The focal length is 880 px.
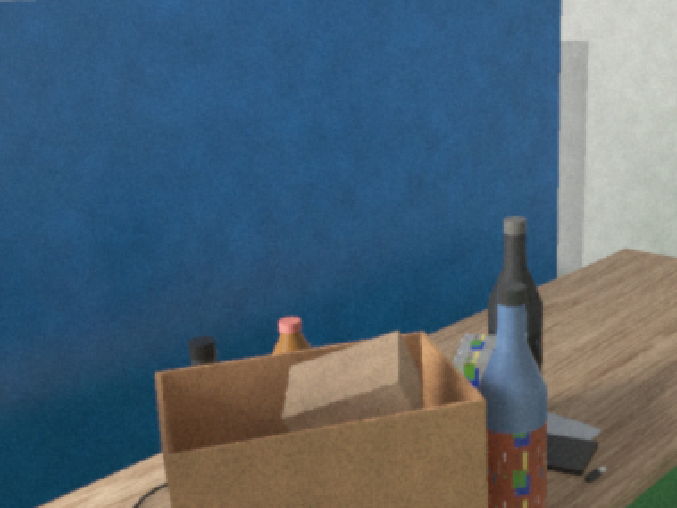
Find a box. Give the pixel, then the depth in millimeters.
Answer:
[352,385], 855 millimeters

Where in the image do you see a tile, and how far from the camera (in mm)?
(568, 453), 1126 mm

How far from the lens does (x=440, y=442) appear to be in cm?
82.8

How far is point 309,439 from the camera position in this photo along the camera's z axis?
0.797m

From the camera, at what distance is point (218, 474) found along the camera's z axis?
786 mm

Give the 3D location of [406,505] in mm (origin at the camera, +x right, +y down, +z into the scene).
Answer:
(65, 244, 837)

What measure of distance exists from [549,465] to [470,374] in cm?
16.5

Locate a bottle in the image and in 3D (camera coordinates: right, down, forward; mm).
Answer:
[515,431], at (185, 185, 900)

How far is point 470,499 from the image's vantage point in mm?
852

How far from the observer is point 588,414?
1.250 m

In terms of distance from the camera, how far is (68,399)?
4.493ft

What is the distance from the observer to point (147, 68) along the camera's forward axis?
4.551 ft

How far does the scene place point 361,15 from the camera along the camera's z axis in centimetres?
165.5

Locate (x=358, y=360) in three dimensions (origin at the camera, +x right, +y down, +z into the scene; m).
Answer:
(0.019, 0.107, 0.890)
